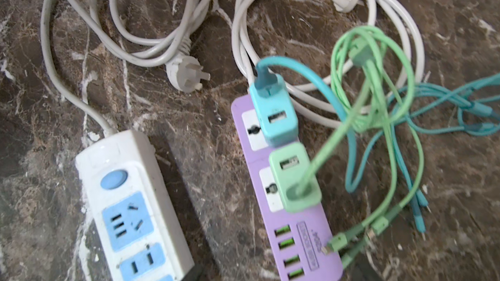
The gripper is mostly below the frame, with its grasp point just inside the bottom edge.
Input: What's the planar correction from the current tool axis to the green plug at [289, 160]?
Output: 0.7 centimetres to the right, 0.4 centimetres up.
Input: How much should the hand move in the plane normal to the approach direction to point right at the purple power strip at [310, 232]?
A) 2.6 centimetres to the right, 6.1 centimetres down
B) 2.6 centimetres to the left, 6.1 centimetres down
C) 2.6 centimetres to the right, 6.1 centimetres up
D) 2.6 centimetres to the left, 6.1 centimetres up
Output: A
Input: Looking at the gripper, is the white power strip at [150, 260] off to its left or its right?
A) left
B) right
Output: A
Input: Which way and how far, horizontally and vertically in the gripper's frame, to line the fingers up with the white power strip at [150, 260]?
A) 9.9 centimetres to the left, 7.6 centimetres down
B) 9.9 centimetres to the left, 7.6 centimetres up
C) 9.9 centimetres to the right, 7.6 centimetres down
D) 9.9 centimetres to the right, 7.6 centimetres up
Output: A
